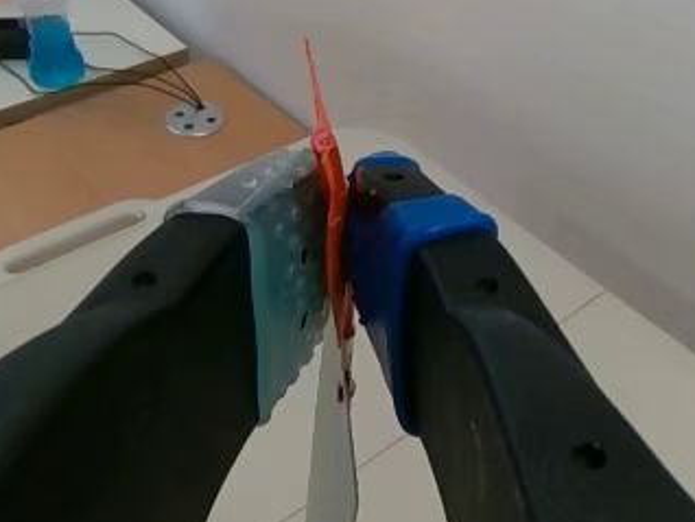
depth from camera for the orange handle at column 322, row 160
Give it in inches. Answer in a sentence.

In camera coordinates, the orange handle at column 322, row 160 has a depth of 4.8 inches.

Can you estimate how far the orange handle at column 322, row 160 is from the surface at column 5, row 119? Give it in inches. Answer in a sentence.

From the surface at column 5, row 119 to the orange handle at column 322, row 160 it is 41.6 inches.

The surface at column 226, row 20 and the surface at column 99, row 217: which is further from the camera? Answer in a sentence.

Of the surface at column 226, row 20 and the surface at column 99, row 217, the one farther from the camera is the surface at column 226, row 20.

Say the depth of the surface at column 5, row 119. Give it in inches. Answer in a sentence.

The surface at column 5, row 119 has a depth from the camera of 42.5 inches.

